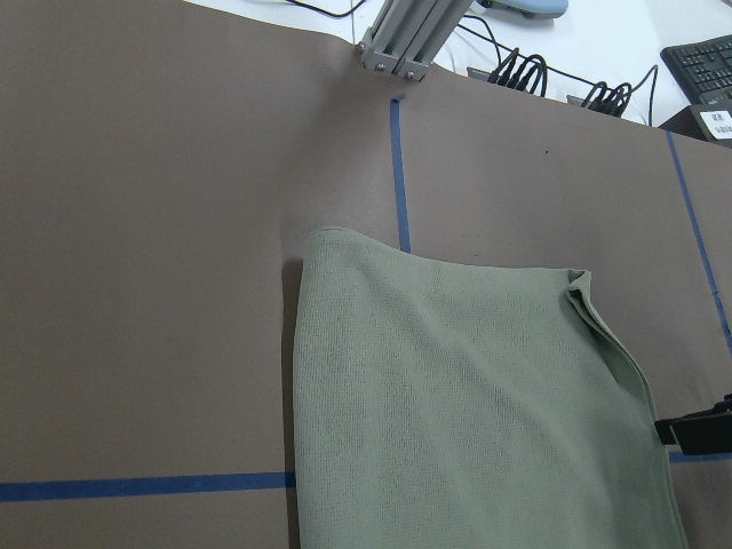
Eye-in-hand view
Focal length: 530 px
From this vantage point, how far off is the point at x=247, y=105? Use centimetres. 45.6
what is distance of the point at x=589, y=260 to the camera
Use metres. 0.552
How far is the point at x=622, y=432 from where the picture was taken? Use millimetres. 468
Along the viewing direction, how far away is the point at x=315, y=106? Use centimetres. 48.3
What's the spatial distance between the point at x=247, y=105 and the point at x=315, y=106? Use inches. 2.4
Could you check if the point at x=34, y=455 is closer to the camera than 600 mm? Yep
